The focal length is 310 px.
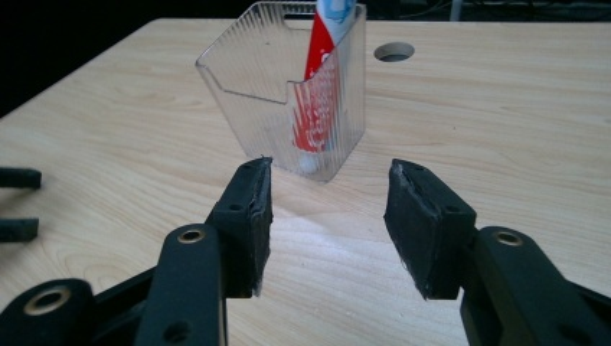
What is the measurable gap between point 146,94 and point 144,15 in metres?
0.580

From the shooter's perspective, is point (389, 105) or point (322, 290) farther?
point (389, 105)

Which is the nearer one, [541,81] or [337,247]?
[337,247]

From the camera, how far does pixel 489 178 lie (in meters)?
0.245

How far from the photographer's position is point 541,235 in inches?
8.15

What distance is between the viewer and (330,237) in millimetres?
238

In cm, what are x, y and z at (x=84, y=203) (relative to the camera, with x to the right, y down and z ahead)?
(-22.9, 3.2, 32.2)

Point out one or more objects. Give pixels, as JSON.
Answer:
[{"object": "clear ribbed plastic holder", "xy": [288, 87]}]

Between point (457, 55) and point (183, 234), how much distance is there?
0.388m

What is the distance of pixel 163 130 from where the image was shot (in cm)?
38.0

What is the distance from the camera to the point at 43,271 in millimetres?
273

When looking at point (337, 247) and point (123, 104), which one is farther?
point (123, 104)

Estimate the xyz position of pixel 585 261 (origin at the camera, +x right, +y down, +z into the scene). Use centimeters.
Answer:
(17.3, 5.5, 19.1)

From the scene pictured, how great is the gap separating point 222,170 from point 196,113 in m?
0.121

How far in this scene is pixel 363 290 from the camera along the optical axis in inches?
8.17

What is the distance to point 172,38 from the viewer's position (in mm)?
581

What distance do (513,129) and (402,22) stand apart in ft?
0.814

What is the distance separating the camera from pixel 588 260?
0.628 ft
